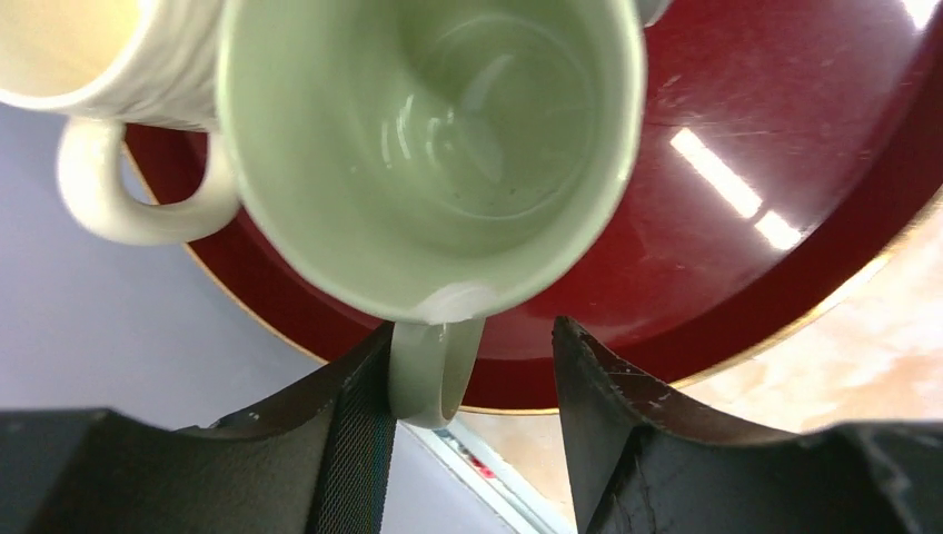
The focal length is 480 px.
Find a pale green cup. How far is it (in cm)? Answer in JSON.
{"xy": [430, 119], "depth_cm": 16.2}
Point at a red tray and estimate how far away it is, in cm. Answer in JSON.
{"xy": [787, 172], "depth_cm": 15.6}
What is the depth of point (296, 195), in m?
0.117
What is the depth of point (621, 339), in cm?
18.3
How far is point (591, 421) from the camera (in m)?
0.102
